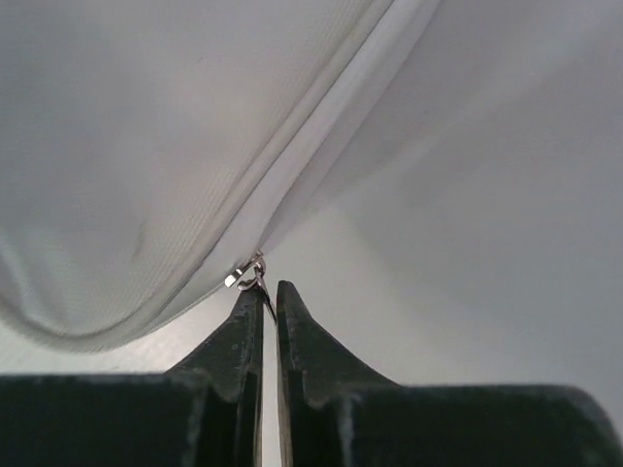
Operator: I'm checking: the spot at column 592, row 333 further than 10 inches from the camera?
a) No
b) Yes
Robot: a
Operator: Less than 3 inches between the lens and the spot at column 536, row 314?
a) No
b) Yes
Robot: a
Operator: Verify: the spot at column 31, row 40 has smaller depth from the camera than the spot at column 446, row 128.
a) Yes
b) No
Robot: a
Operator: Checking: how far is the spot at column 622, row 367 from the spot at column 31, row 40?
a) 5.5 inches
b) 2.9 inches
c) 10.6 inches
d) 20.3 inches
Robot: c
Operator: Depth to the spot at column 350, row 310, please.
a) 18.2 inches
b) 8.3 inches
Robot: b
